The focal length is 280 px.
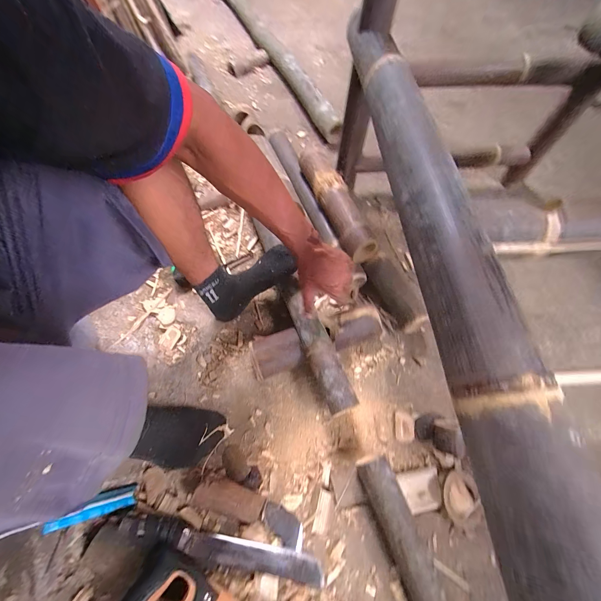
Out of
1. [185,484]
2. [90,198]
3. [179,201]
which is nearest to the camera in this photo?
[90,198]

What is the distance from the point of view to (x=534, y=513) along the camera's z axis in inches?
7.03

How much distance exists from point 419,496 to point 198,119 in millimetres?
652

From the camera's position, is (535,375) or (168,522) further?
(168,522)

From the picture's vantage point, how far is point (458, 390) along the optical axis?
23.3 centimetres

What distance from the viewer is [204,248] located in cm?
48.5

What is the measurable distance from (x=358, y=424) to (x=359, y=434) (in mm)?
17

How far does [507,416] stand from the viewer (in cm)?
20.2

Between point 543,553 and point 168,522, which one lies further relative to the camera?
point 168,522

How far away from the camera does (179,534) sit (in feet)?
1.441

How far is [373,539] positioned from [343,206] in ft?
2.099

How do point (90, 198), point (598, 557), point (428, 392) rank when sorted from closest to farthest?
1. point (598, 557)
2. point (90, 198)
3. point (428, 392)

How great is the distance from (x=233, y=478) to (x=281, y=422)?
124 millimetres

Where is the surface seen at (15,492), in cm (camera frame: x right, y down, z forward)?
(-14.7, 9.9, 14.0)

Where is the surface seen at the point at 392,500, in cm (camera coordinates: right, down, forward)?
(14.5, 31.6, 43.7)

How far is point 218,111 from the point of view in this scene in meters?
0.313

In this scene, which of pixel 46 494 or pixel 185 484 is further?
pixel 185 484

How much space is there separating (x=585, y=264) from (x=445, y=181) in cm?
65.1

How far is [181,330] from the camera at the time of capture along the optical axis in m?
0.636

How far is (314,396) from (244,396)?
0.467 feet

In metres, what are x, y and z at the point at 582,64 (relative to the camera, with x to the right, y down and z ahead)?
(0.571, -0.477, 0.575)

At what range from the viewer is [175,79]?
26.3 cm

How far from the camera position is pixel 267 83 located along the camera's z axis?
1140 mm
